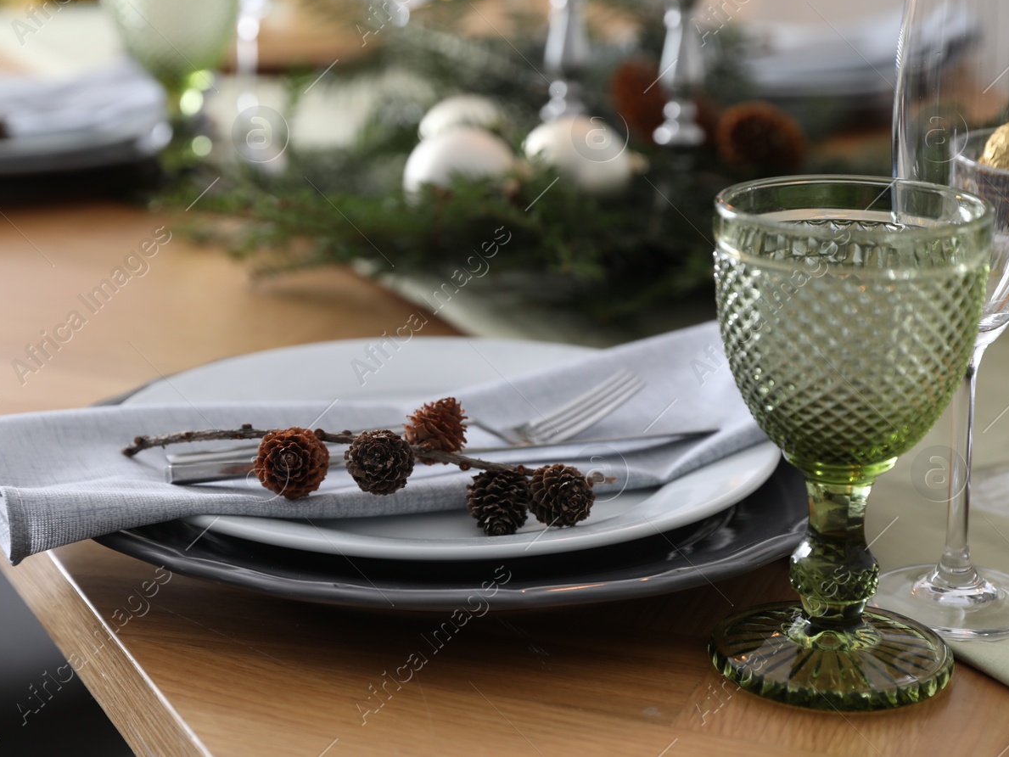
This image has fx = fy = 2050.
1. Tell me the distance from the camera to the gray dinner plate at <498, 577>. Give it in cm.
70 centimeters
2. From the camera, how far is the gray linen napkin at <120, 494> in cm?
72 centimeters
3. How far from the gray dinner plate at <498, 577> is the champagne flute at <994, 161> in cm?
23 centimeters
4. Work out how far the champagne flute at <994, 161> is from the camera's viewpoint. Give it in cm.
73 centimeters
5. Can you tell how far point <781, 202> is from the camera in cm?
70 centimeters
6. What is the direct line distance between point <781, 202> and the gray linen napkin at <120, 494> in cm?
25 centimeters
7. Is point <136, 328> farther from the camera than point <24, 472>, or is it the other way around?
Point <136, 328>
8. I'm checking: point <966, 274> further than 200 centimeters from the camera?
No
